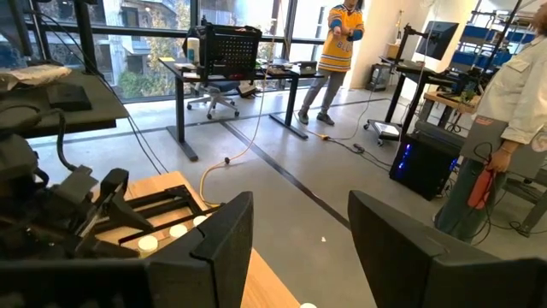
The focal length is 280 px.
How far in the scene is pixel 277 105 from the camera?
417.5 cm

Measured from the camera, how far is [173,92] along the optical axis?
3.77 meters

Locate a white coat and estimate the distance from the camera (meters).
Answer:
(513, 112), 1.356 meters

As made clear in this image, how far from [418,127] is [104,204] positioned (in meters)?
2.80

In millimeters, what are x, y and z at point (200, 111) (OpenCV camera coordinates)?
(-1024, -554, 3602)

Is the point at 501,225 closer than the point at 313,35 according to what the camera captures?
Yes

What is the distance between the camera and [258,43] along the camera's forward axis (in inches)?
94.04

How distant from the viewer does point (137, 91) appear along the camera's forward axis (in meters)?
3.52

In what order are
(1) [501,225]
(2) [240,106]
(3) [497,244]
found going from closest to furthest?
(3) [497,244] < (1) [501,225] < (2) [240,106]

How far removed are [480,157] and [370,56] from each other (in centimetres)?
442.3

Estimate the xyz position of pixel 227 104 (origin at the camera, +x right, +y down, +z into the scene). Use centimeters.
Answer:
(-66.6, -64.3, 360.2)

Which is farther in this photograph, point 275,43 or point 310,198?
point 275,43

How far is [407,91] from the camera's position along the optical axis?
394.5 cm

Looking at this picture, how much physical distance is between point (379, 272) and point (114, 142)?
3.05 metres

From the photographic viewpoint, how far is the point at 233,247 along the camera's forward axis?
0.240 ft

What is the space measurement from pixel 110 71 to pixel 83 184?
352.5cm

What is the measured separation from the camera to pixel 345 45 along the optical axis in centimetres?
313.3

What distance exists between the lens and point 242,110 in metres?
3.85
